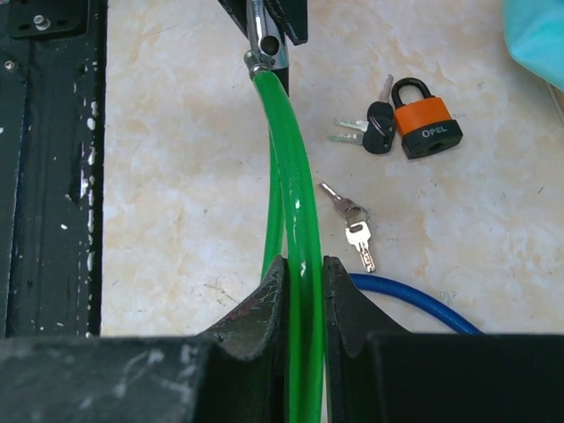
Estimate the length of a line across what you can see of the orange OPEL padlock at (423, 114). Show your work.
Actual span ≈ 4.3 cm
Edges: (395, 124), (445, 107)
Apparent span = √((445 - 395)² + (124 - 107)²) = 53 px
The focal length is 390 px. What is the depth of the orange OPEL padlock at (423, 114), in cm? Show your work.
Distance from the camera = focal length × actual span / apparent span = 390 × 4.3 / 53 = 31.6 cm
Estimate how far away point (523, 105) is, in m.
0.33
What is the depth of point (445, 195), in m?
0.31
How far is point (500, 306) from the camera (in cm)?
28.8
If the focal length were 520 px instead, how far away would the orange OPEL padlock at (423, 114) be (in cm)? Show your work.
Distance from the camera = focal length × actual span / apparent span = 520 × 4.3 / 53 = 42.2 cm
